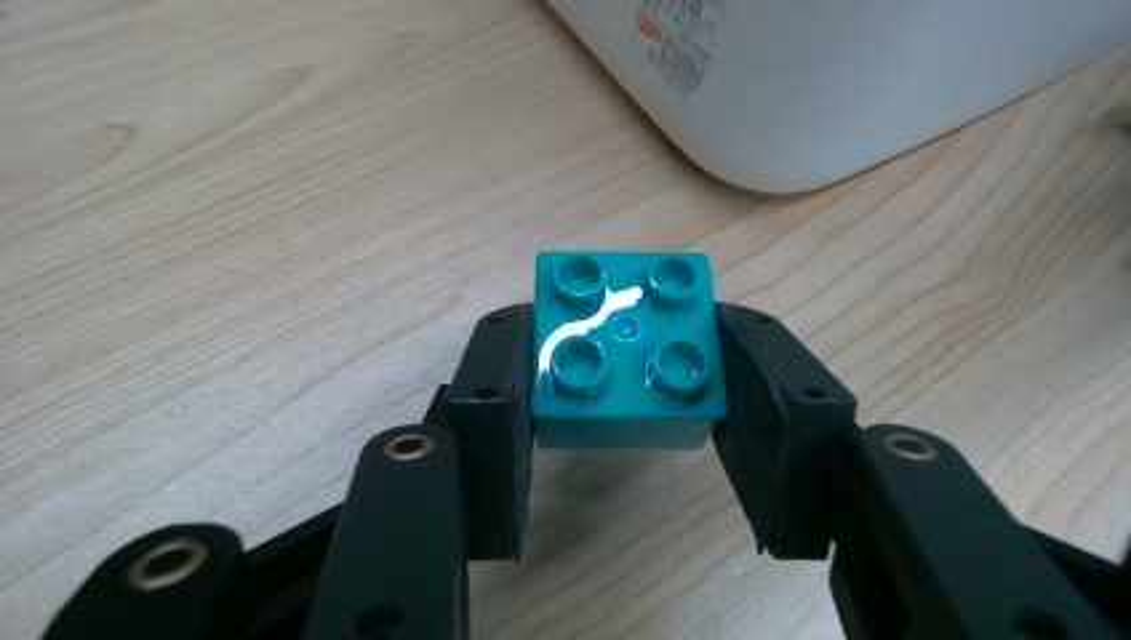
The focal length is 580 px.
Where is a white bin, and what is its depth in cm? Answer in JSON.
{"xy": [830, 81], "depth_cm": 12.2}
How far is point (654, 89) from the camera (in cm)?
15.4
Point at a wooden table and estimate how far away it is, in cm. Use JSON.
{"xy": [244, 201], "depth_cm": 15.0}
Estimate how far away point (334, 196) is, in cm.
15.4
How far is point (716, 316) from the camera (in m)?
0.099
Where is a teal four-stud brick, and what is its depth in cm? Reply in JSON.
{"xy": [628, 350], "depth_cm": 9.6}
